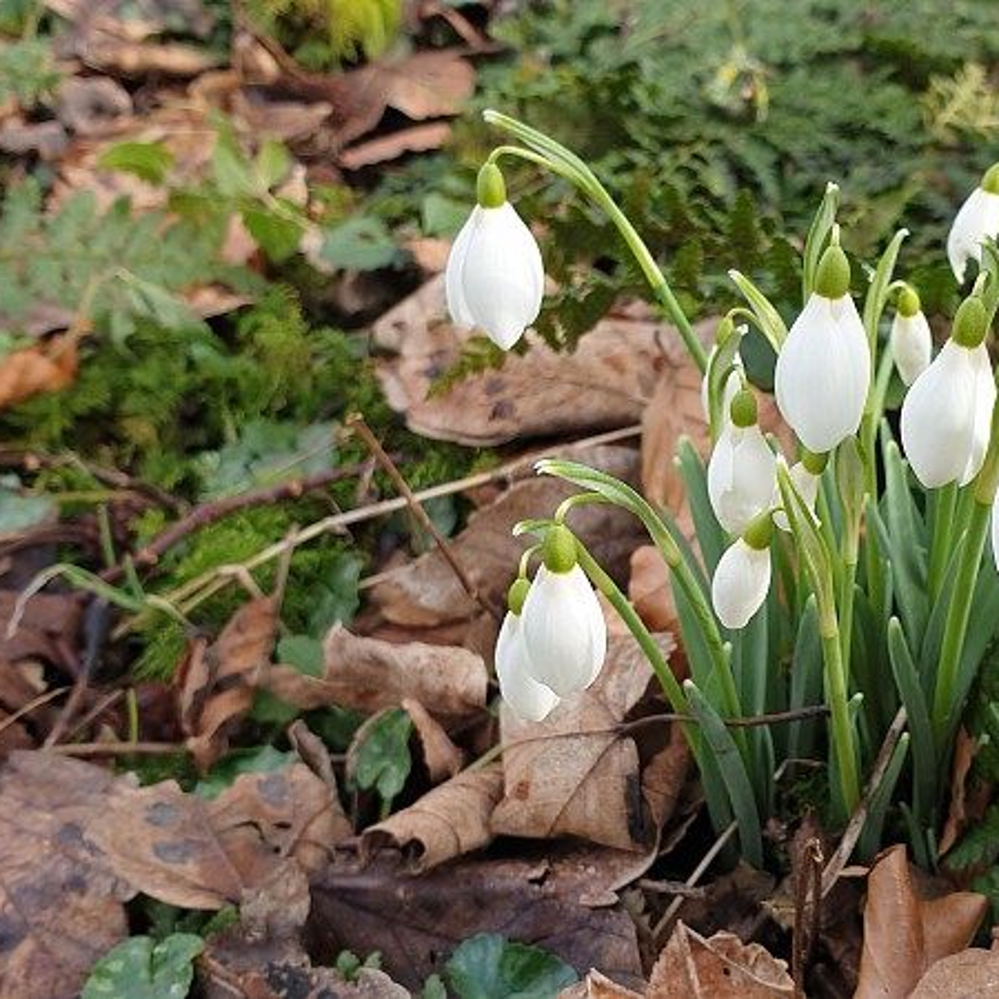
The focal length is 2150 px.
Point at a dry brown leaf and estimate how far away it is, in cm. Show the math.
Location: (482, 904)
Edge pixels: (314, 909), (629, 917)
Span in the image = sqrt((629 - 314)^2 + (917 - 909)^2) = 315 px
Physical span ≈ 6.1 cm
Depth = focal length * physical span / span in the image = 2150 * 6.1 / 315 = 41.6 cm
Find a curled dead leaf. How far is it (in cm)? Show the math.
Location: (520, 376)
Edge pixels: (380, 371), (684, 362)
Span in the image = sqrt((684 - 380)^2 + (371 - 362)^2) = 304 px
Physical span ≈ 7.5 cm
Depth = focal length * physical span / span in the image = 2150 * 7.5 / 304 = 53.0 cm
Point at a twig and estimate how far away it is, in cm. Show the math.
Location: (420, 513)
Edge pixels: (351, 414), (496, 620)
Span in the image = sqrt((496 - 351)^2 + (620 - 414)^2) = 252 px
Physical span ≈ 5.1 cm
Depth = focal length * physical span / span in the image = 2150 * 5.1 / 252 = 43.5 cm
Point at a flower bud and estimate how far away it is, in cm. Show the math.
Location: (824, 362)
Edge pixels: (818, 449), (835, 247)
Span in the image = sqrt((835 - 818)^2 + (449 - 247)^2) = 203 px
Physical span ≈ 3.2 cm
Depth = focal length * physical span / span in the image = 2150 * 3.2 / 203 = 33.9 cm
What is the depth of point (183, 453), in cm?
57.6
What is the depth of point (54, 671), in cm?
51.5
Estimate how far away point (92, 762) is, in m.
0.48
